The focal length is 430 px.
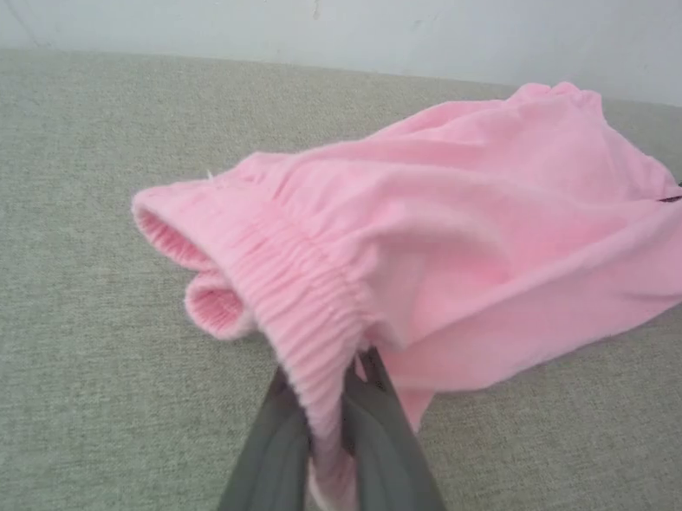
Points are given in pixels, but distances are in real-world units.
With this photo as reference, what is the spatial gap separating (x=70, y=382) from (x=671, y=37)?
709mm

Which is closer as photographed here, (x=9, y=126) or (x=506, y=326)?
(x=506, y=326)

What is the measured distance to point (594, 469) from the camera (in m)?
0.150

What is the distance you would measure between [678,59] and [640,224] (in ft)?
1.766

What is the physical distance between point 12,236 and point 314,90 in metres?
0.198

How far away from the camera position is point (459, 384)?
15.5cm

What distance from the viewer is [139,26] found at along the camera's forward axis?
1.321 feet

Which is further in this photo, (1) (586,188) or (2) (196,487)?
(1) (586,188)

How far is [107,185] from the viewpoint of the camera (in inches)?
7.47

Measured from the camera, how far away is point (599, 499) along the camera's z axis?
144 millimetres

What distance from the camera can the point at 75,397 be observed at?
0.130 metres

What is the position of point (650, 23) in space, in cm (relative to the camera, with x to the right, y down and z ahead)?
(37.2, -28.0, 50.6)

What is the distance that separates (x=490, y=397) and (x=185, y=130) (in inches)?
7.70

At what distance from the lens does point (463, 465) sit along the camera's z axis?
141mm

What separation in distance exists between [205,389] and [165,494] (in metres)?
0.032

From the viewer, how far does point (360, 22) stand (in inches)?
17.43

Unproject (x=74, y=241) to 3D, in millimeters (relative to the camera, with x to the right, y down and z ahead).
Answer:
(-104, -5, 167)

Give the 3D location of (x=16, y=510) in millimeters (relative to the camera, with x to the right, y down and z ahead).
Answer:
(-87, 68, 110)

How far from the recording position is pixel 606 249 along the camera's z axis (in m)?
0.182

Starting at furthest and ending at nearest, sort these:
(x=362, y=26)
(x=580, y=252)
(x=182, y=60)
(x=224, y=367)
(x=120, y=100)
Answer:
(x=362, y=26) > (x=182, y=60) > (x=120, y=100) > (x=580, y=252) > (x=224, y=367)

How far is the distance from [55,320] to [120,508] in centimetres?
6.6

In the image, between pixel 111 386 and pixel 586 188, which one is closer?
pixel 111 386

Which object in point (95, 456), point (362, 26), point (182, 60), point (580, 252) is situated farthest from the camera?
point (362, 26)
